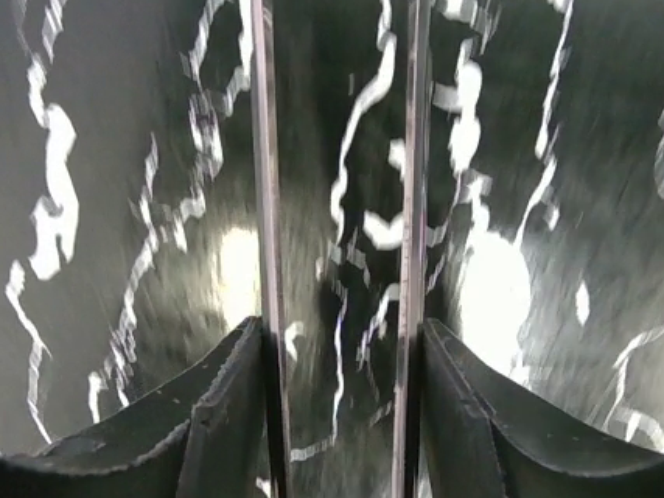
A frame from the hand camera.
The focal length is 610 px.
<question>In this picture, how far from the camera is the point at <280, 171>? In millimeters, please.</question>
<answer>Approx. 189 millimeters</answer>
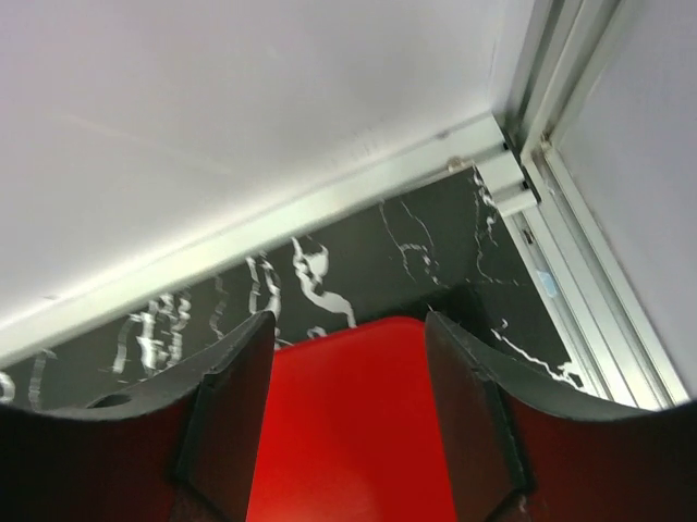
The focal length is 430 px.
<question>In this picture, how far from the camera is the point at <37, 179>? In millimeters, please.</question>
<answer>Approx. 187 millimeters</answer>
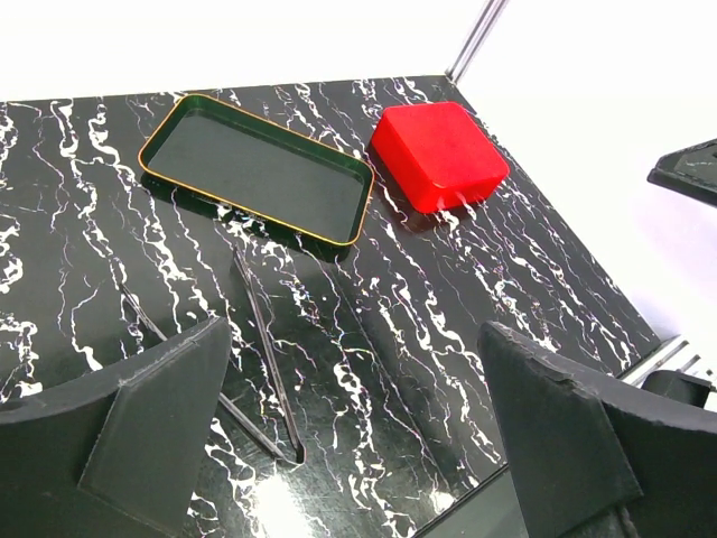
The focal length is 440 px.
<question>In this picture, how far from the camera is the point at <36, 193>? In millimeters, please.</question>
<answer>Approx. 522 millimeters</answer>
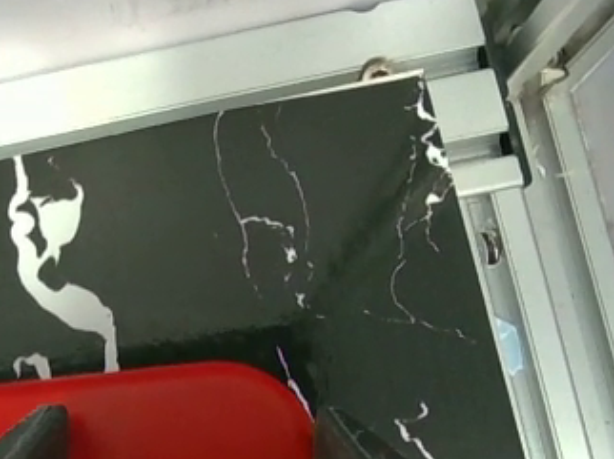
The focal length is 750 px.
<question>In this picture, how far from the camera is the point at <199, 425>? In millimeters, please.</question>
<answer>Approx. 145 millimeters</answer>
